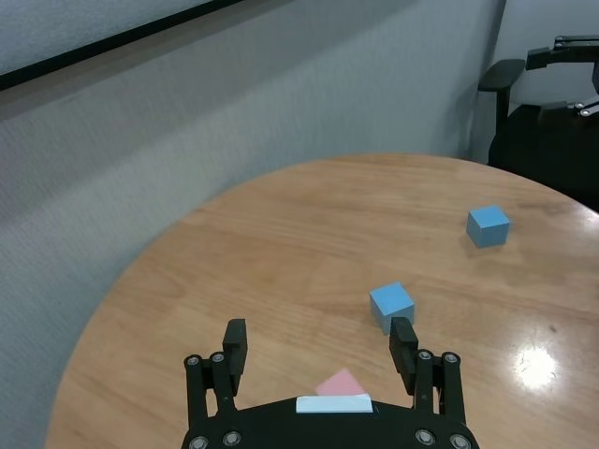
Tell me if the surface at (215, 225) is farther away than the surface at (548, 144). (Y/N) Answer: N
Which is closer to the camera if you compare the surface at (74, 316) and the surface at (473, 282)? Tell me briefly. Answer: The surface at (473, 282), by the look of it.
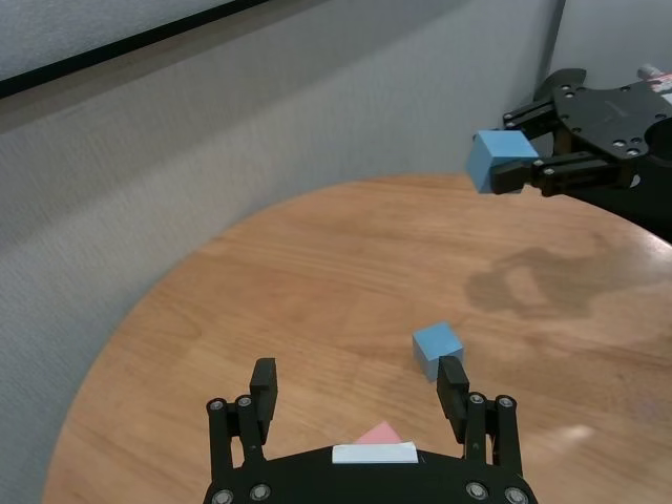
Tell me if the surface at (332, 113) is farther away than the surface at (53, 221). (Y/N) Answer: Y
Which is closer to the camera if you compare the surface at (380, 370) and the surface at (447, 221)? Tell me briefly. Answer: The surface at (380, 370), by the look of it.
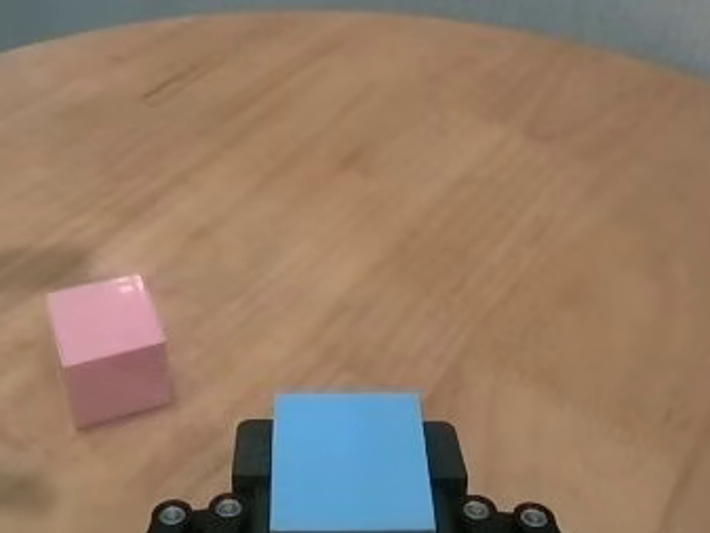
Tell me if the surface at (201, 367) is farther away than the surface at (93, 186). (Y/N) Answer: N
